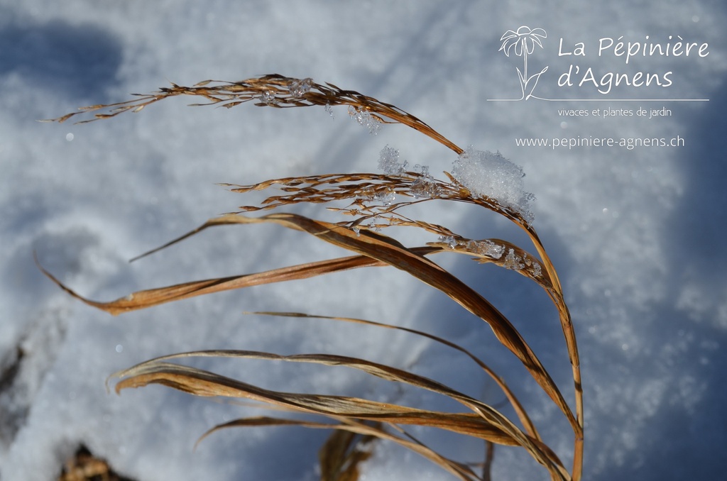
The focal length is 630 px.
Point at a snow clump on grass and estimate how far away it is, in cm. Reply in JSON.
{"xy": [493, 179], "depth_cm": 19.9}
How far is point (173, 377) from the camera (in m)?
0.224
